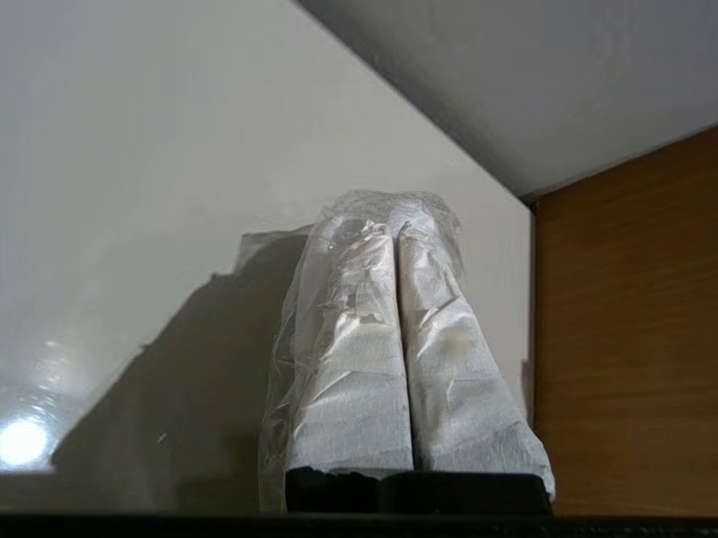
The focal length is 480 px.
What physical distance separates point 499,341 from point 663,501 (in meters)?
0.117

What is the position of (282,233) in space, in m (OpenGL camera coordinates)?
(-0.032, 0.015, -0.198)

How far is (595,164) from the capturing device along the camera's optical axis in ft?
1.175

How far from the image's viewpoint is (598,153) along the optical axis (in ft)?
1.143

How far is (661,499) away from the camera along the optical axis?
0.233 meters

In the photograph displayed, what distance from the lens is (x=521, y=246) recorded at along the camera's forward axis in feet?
1.180

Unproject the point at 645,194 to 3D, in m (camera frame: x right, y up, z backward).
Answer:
(0.192, 0.050, -0.323)

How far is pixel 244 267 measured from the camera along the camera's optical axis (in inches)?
7.16

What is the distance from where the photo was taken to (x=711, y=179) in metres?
0.292

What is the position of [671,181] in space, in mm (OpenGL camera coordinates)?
(203, 57, -313)

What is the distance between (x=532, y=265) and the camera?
0.362 metres

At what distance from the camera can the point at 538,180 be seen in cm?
38.3

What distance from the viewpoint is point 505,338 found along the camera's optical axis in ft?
1.024
